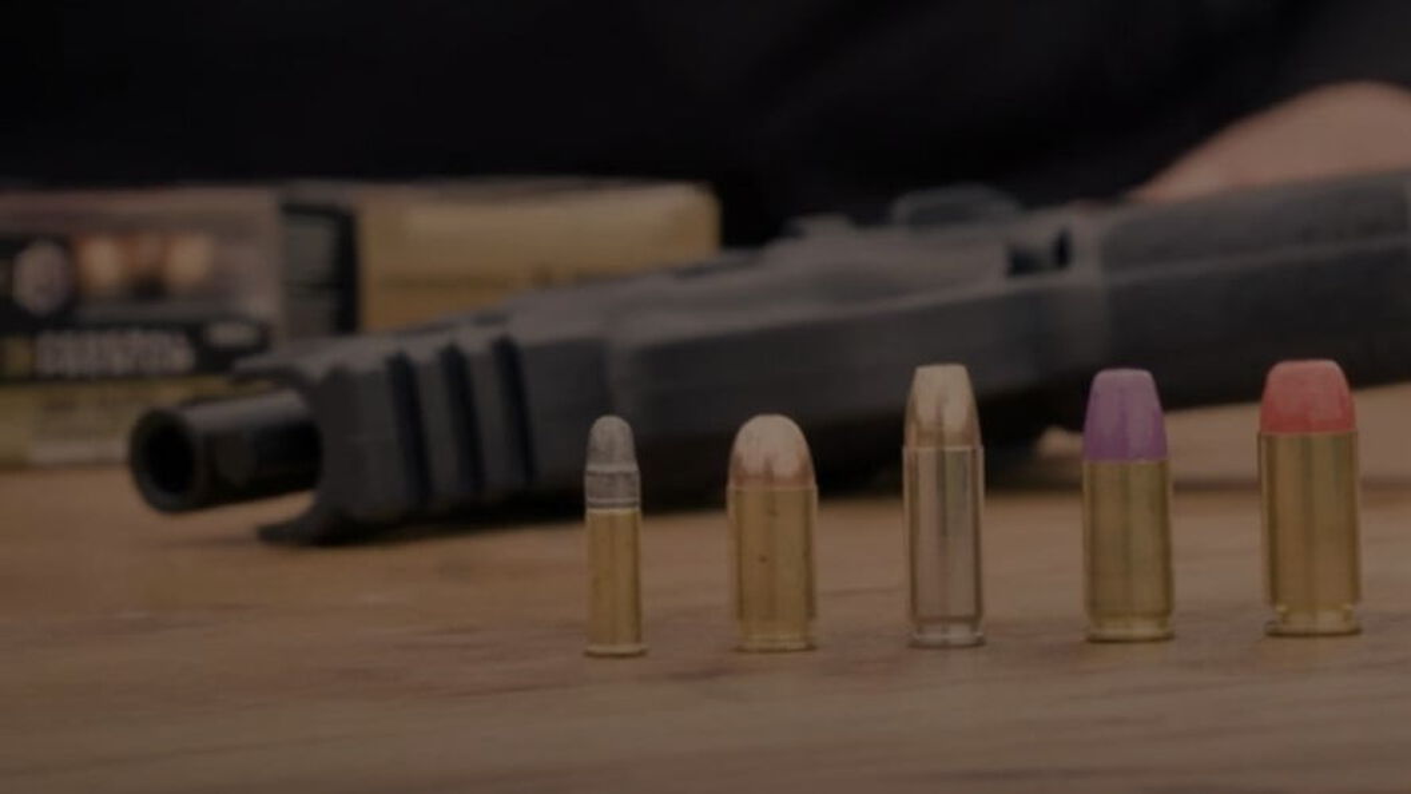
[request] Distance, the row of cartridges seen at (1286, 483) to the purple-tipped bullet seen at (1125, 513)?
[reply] Roughly 0.017m in a straight line.
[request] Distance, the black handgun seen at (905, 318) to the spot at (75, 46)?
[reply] Roughly 0.398m in a straight line.
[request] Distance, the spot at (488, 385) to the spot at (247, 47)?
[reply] Roughly 0.395m in a straight line.
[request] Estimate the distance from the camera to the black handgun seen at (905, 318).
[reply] The depth is 0.819m.
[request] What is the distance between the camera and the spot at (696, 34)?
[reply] Close to 1.199m.
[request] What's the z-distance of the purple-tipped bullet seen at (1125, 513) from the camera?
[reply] I'd estimate 0.666m.
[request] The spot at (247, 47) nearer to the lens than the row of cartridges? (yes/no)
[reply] no
